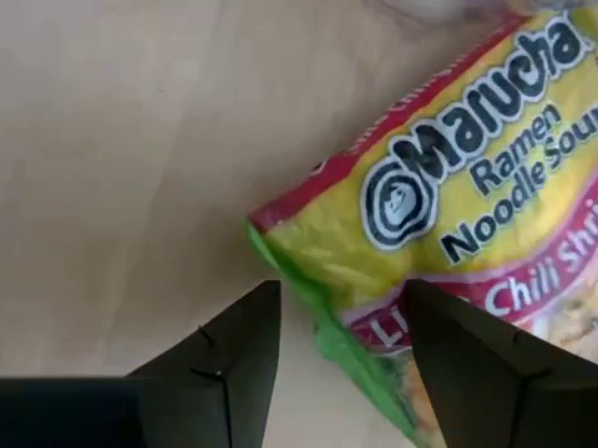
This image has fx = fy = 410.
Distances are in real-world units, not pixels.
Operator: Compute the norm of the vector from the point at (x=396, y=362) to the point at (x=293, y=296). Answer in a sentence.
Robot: A string stretched from the point at (x=396, y=362) to the point at (x=293, y=296) would measure 3.6 cm.
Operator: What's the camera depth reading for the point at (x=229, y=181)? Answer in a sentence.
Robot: The distance from the camera to the point at (x=229, y=181) is 11.0 cm.
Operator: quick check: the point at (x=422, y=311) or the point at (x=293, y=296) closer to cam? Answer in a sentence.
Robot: In the depth comparison of the point at (x=422, y=311) and the point at (x=293, y=296), the closer one is the point at (x=422, y=311).
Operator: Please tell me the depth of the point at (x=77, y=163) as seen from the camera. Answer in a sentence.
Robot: In camera coordinates, the point at (x=77, y=163) has a depth of 9.4 cm.
